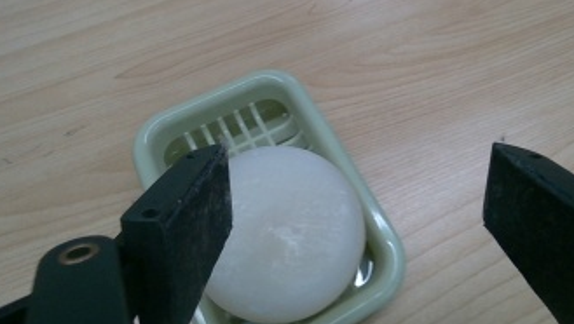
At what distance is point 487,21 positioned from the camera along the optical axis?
0.234 meters

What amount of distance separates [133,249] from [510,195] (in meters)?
0.081

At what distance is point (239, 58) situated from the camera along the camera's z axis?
0.762ft

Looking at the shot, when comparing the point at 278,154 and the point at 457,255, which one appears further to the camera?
the point at 457,255

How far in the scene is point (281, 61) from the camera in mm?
229

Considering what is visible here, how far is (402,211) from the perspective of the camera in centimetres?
18.8

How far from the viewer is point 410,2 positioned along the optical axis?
244mm

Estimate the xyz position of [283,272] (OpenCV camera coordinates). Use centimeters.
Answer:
(-0.1, 3.7, 12.9)

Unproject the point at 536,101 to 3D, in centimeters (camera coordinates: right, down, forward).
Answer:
(14.7, -3.5, 20.8)

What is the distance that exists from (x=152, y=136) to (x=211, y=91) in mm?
35

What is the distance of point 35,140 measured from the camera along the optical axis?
217mm

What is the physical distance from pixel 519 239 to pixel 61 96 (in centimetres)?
23.9

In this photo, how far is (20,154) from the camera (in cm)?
21.4

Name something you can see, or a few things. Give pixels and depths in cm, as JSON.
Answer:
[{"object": "pale green plastic soap dish", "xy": [386, 239], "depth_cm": 15.0}, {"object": "round white soap bar", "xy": [287, 239], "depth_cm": 13.2}]

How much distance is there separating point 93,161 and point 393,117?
0.165m

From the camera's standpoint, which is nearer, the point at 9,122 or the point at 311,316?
the point at 311,316

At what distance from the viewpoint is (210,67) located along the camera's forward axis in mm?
231

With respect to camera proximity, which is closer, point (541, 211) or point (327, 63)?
point (541, 211)
